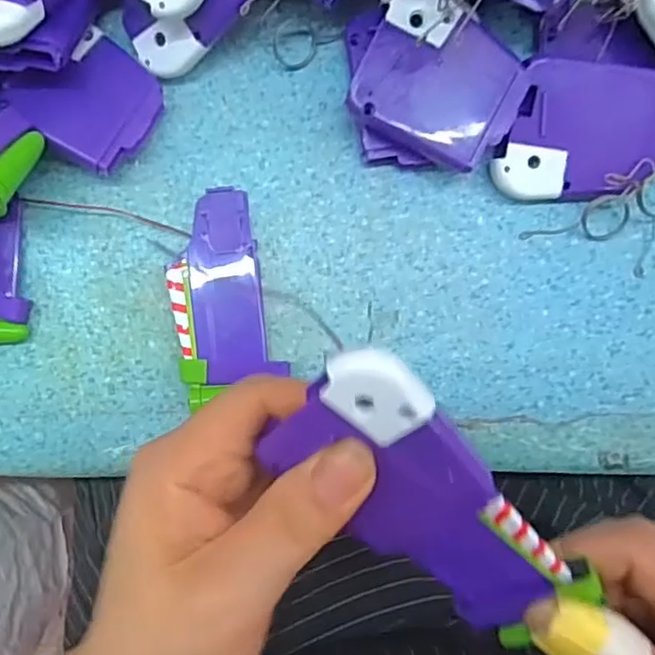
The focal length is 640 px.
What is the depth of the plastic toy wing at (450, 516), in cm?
19.4
